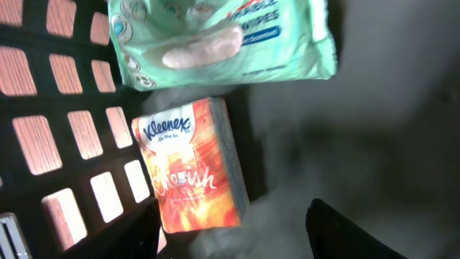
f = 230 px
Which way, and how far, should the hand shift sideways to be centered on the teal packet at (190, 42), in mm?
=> 19 millimetres left
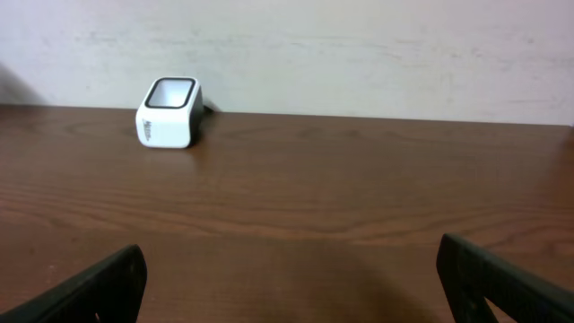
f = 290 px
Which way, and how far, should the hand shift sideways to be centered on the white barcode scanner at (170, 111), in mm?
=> 183 millimetres left
